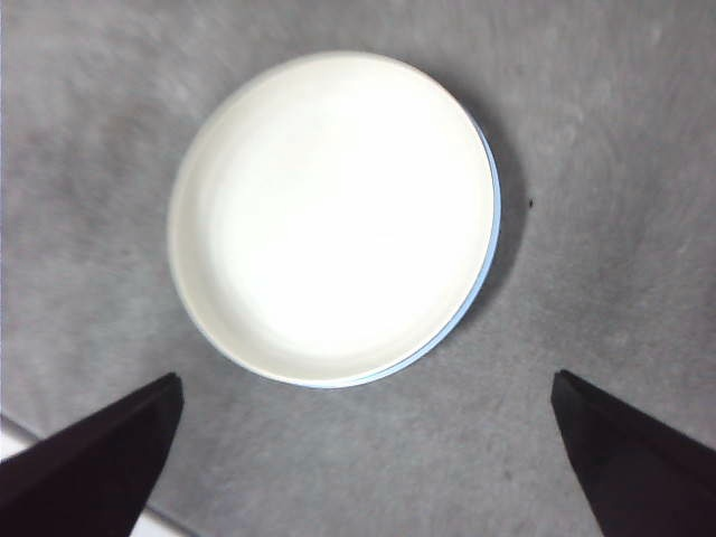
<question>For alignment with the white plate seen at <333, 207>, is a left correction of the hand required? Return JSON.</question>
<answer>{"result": true}</answer>
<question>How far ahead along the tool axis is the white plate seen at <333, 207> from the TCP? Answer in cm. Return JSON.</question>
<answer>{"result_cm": 21}</answer>
